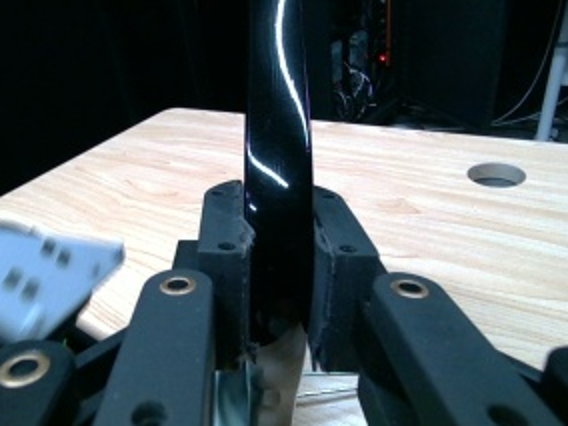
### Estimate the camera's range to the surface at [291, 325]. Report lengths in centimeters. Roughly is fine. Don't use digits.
Nine centimetres.

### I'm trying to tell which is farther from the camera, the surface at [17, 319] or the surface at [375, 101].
The surface at [375, 101].

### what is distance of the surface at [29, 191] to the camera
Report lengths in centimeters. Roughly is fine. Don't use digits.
Fifty-six centimetres.

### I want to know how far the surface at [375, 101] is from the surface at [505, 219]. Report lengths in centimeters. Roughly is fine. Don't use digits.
One hundred eighty-four centimetres.

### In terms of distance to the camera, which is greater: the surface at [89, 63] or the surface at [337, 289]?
The surface at [89, 63].

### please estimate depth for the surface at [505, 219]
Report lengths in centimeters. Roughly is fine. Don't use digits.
Thirty-nine centimetres.

